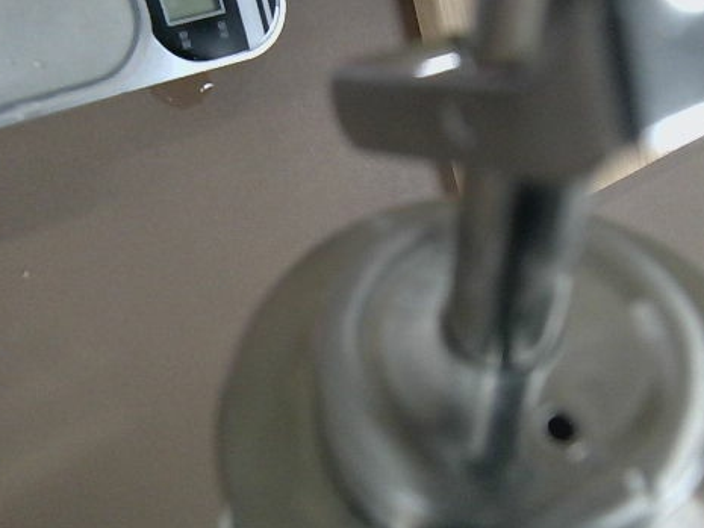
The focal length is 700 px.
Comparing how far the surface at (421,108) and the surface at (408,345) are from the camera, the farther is the surface at (408,345).
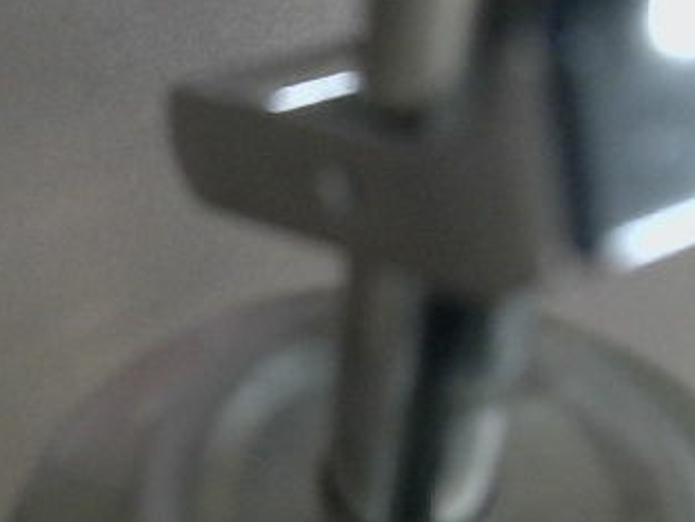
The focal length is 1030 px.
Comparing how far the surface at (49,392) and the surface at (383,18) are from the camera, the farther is the surface at (49,392).
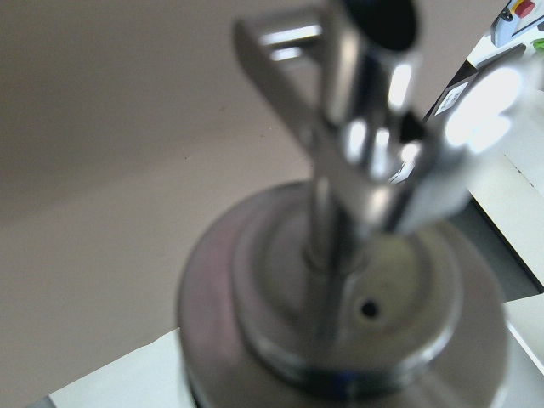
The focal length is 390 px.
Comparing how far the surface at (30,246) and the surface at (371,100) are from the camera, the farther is the surface at (30,246).
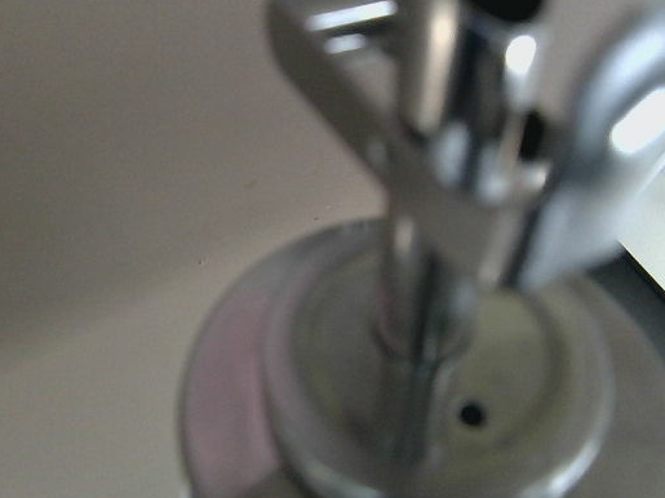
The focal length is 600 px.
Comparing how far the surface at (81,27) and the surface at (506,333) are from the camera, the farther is the surface at (81,27).
